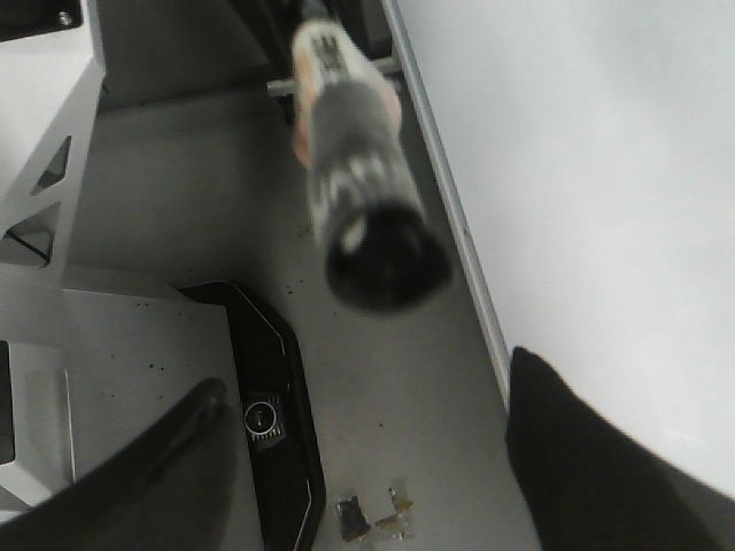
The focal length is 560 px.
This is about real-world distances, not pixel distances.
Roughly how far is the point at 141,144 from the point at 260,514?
0.81 m

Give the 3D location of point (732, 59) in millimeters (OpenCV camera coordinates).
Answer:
(190, -105, 293)

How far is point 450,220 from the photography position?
1.543 ft

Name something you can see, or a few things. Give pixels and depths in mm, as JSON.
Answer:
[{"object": "blurred marker", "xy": [362, 195], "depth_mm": 101}, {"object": "whiteboard", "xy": [597, 172], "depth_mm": 361}, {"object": "grey tabletop", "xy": [379, 392], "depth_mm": 1085}]

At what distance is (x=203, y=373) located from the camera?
793 mm

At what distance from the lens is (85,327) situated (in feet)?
1.94

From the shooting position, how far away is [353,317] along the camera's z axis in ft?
3.72

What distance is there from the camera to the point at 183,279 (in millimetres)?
1148

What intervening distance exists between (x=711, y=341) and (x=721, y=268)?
0.04 metres

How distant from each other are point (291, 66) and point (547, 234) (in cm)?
27.9

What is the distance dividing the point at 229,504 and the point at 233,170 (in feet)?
3.85

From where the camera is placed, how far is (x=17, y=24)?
0.41 m

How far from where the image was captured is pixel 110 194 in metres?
1.20

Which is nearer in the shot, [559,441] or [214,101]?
[559,441]

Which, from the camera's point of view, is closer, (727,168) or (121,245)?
(727,168)

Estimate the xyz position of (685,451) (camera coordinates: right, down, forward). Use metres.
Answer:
(0.179, 0.106, 0.318)

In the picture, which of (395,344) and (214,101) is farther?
(214,101)

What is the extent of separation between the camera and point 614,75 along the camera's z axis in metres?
0.35
